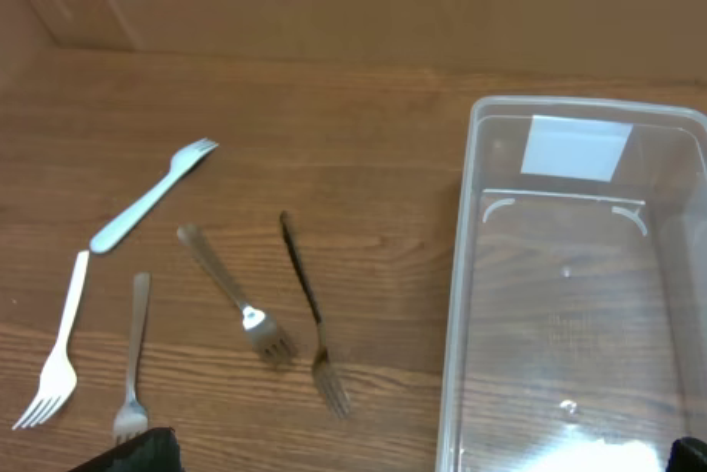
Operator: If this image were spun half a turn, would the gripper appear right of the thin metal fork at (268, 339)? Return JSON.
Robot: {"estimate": "no"}
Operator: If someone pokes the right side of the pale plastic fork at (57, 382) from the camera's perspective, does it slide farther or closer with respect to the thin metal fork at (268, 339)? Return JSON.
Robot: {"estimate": "farther"}
